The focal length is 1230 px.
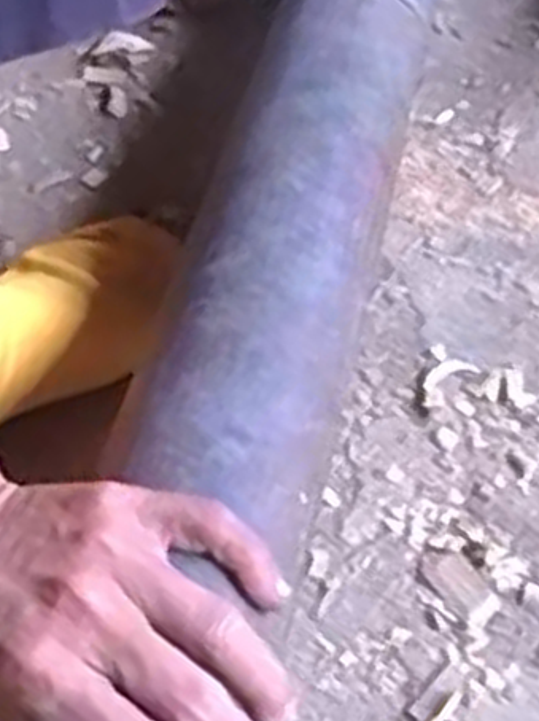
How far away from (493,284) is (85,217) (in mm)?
212

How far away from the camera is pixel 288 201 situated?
1.655 ft

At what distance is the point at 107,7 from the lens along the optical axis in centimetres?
45.6

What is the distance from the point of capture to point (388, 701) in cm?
49.2

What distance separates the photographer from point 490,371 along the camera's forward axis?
57.2 cm

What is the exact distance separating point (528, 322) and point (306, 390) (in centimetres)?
17.8

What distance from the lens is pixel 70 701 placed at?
35.5 cm

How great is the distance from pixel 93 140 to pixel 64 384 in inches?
7.27

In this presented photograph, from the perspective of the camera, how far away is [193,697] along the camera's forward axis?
360 mm

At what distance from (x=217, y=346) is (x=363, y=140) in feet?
0.461

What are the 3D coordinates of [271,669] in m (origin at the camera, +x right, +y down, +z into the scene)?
(0.001, 0.093, 0.387)

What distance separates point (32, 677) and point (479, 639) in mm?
212

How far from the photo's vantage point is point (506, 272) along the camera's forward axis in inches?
23.98

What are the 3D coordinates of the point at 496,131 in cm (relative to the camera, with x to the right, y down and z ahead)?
(12.5, -12.6, 66.4)

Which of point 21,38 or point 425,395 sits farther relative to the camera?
point 425,395

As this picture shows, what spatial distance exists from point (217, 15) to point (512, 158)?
0.651ft

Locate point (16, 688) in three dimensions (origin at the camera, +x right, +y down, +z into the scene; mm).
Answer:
(-71, 91, 359)

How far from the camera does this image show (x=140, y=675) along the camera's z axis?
36.1 centimetres

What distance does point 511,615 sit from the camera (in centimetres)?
51.0

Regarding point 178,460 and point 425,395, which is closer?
point 178,460
